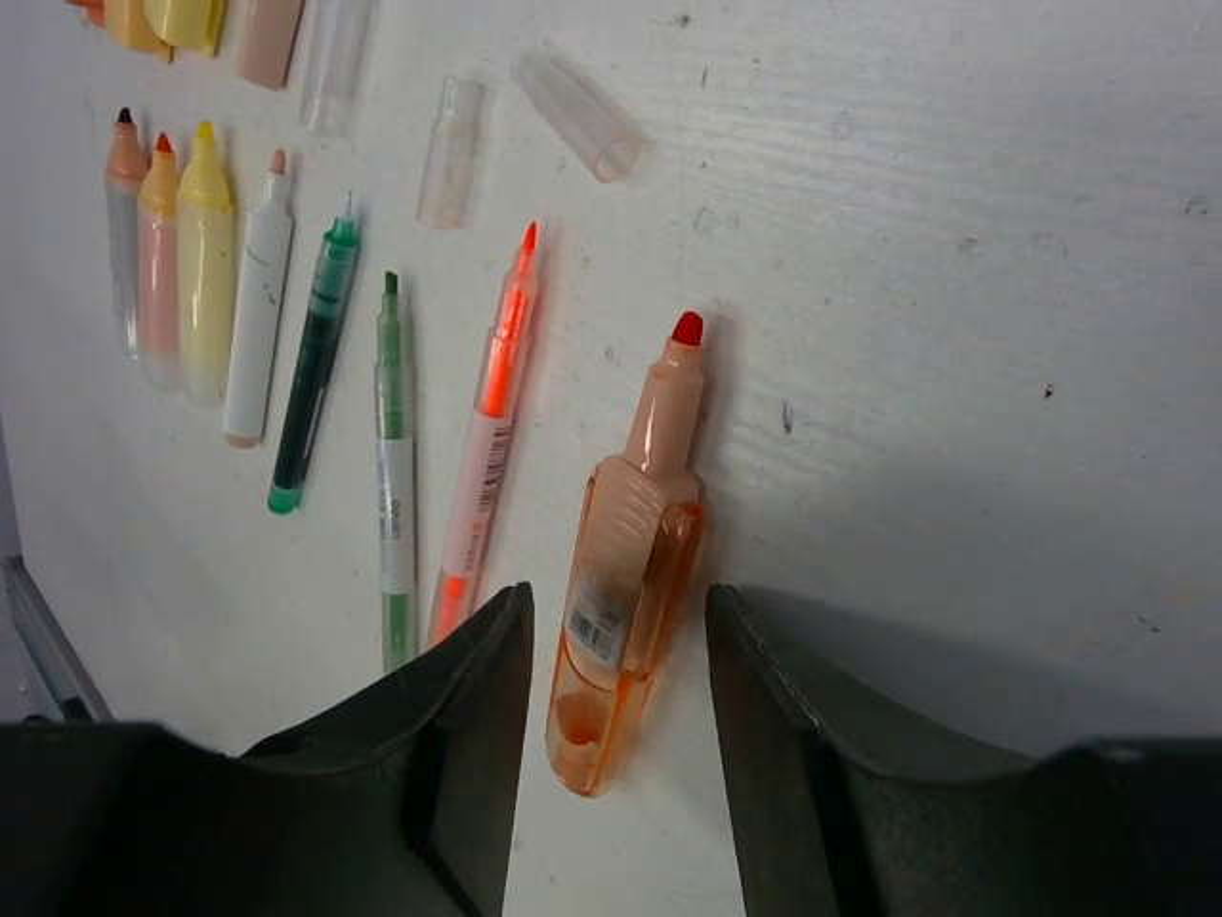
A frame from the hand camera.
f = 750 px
Comparing how far the orange pen and the uncapped orange marker are from the camera, the farther is the orange pen.
Going straight from the uncapped orange marker at pixel (631, 554) to the orange pen at pixel (487, 440) covers six centimetres.
